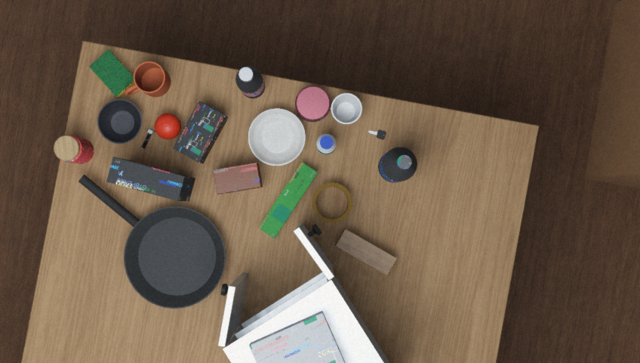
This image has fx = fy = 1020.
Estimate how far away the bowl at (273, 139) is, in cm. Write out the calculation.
Physical size ≈ 13.3 cm
Edge pixels: (256, 157), (296, 117)
Size in pixels = √((296 - 256)² + (157 - 117)²) = 57 px
Distance = focal length · physical size / size in pixels = 1020 · 13.3 / 57 = 238.0 cm
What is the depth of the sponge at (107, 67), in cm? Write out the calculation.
Physical size ≈ 9.9 cm
Edge pixels: (98, 57), (126, 88)
Size in pixels = √((126 - 98)² + (88 - 57)²) = 42 px
Distance = focal length · physical size / size in pixels = 1020 · 9.9 / 42 = 240.4 cm
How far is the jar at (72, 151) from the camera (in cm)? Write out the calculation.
Physical size ≈ 5.8 cm
Edge pixels: (70, 162), (76, 137)
Size in pixels = √((76 - 70)² + (162 - 137)²) = 26 px
Distance = focal length · physical size / size in pixels = 1020 · 5.8 / 26 = 227.5 cm
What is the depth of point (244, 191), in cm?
243.4
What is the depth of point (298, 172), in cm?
239.7
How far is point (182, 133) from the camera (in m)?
2.36
